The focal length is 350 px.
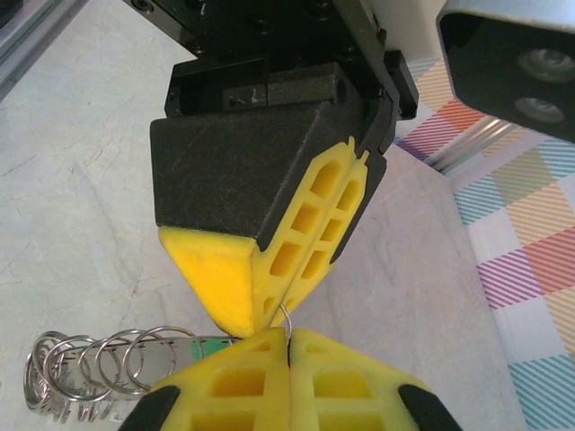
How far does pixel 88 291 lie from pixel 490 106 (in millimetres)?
276

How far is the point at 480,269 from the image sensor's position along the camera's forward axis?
63.9 cm

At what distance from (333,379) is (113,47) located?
17.59 inches

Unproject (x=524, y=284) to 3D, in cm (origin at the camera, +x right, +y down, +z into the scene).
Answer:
(39.1, 11.0, 56.8)

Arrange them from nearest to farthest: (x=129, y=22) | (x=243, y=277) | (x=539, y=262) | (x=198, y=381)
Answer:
(x=198, y=381) → (x=243, y=277) → (x=129, y=22) → (x=539, y=262)

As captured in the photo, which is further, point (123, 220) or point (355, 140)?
point (123, 220)

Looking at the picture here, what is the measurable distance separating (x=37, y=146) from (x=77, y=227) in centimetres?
8.1

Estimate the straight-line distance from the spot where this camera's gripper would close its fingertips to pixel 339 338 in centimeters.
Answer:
30.5

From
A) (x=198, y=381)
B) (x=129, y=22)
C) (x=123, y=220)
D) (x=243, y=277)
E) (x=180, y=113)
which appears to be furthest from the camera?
(x=129, y=22)

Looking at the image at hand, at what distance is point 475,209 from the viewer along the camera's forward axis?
69.3 centimetres

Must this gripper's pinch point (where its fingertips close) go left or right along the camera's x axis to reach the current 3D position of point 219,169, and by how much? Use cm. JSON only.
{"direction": "left", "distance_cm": 1.8}

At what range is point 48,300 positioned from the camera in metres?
0.245

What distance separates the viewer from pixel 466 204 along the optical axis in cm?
71.5

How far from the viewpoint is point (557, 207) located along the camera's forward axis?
0.570 m

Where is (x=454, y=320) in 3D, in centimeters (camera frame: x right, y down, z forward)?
(25.0, 15.1, 51.3)

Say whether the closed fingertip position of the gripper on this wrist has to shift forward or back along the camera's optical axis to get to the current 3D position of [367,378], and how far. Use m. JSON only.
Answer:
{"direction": "back", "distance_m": 0.026}

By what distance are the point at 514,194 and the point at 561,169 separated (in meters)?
0.080

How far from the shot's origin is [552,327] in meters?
0.514

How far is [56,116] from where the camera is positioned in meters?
0.316

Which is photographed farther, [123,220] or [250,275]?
[123,220]

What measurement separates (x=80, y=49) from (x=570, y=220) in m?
0.711

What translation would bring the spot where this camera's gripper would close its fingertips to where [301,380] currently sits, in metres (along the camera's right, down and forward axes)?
(0.002, -0.005, -0.028)

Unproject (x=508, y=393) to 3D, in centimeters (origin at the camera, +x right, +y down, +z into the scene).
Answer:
(32.2, 25.3, 49.9)

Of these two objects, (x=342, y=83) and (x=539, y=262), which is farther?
(x=539, y=262)

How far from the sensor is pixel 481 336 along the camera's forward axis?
53.3 centimetres

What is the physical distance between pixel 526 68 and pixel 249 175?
64mm

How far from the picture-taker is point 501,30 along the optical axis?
6.8 cm
